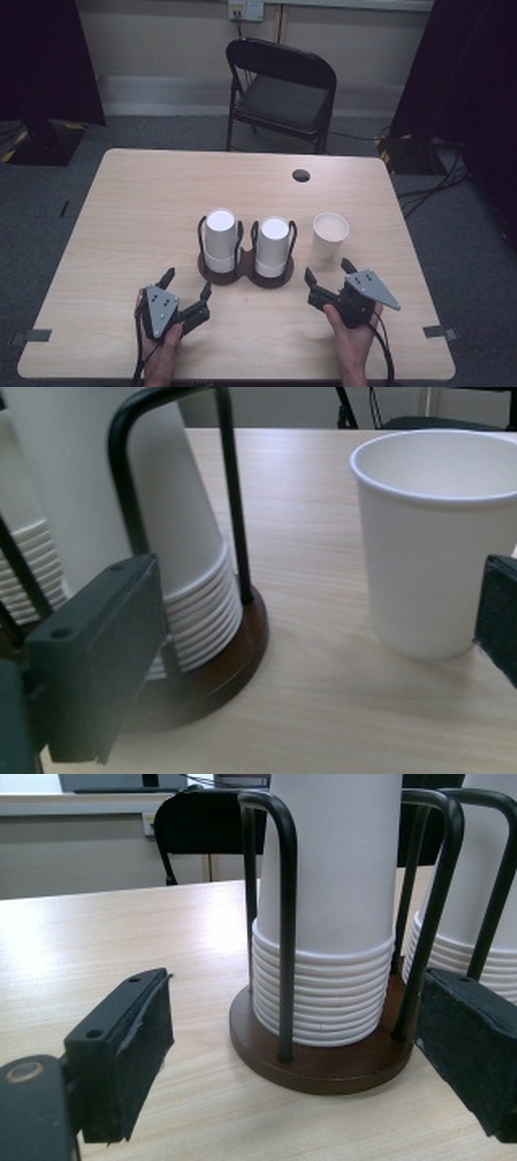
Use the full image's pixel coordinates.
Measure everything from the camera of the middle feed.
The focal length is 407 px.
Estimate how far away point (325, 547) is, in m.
0.281
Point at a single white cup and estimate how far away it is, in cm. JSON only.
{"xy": [443, 537], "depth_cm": 14.7}
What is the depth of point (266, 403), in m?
1.589
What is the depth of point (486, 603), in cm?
9.5
